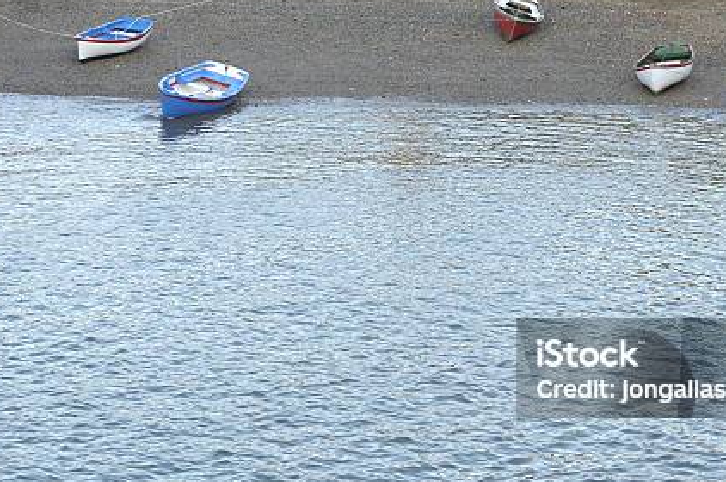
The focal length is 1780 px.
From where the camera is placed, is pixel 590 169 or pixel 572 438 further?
pixel 590 169

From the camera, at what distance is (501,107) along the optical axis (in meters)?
44.6

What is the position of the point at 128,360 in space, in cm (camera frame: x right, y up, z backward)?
(-363, -185, -2770)

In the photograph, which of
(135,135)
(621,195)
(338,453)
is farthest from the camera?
(135,135)

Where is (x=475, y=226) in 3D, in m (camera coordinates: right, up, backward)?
(2.16, 0.28, -34.17)

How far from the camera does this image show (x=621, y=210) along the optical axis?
34794 millimetres

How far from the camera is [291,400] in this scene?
85.1 ft

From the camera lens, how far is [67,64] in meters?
48.1

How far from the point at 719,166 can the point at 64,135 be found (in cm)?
1543

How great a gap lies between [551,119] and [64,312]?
1681cm

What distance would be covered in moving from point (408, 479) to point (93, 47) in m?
26.9

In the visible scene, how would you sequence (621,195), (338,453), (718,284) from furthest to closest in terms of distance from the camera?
(621,195) → (718,284) → (338,453)

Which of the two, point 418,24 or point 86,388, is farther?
point 418,24

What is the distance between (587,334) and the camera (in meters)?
28.1

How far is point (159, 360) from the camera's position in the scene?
1091 inches

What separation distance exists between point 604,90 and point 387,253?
1396 cm

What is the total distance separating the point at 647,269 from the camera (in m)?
31.1

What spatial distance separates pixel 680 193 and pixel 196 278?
34.6 ft

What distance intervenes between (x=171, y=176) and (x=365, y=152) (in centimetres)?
455

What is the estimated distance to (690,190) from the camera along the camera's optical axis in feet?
119

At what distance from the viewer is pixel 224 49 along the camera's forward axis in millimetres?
48116

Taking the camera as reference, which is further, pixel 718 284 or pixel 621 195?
pixel 621 195

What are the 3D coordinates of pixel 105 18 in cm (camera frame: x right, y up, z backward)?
(-720, 624, -5024)
